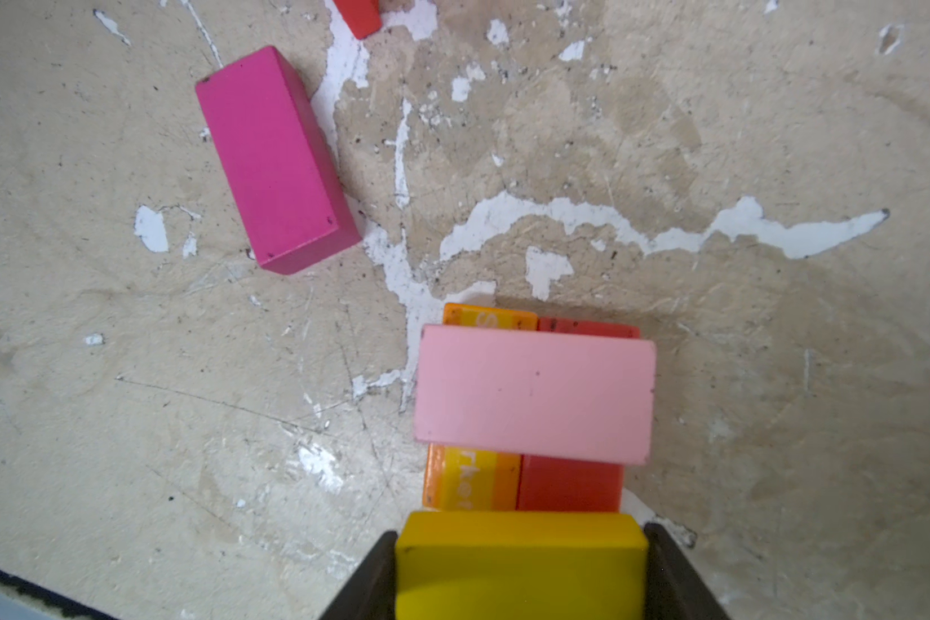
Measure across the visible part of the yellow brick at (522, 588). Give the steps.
True size ≈ 5.5 cm
Edge pixels: (397, 588), (645, 588)
Apparent size = 645 - 397 = 248 px
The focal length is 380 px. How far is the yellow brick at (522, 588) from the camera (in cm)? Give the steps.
Distance from the camera = focal length · true size / apparent size = 380 · 5.5 / 248 = 8.4 cm
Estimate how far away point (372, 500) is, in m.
0.129
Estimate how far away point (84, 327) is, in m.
0.137
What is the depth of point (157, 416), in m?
0.135
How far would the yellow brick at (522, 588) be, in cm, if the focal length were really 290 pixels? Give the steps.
Distance from the camera = focal length · true size / apparent size = 290 · 5.5 / 248 = 6.4 cm
